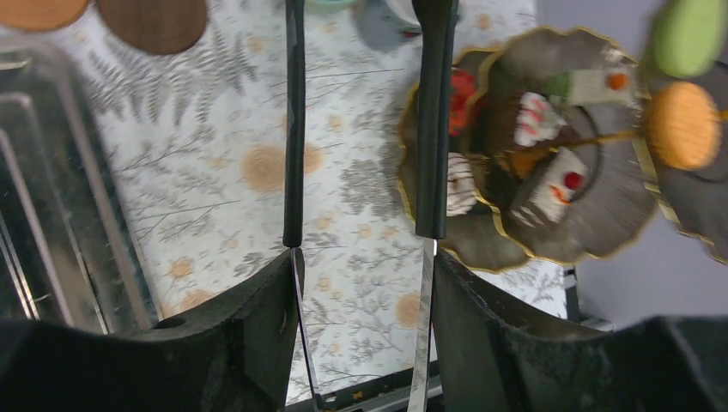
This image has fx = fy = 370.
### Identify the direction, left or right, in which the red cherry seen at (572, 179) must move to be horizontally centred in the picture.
Left.

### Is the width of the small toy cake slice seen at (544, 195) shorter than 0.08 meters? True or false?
True.

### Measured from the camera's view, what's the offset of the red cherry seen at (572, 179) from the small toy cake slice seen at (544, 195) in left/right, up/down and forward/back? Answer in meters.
Right 0.021 meters / up 0.012 meters / forward 0.000 meters.

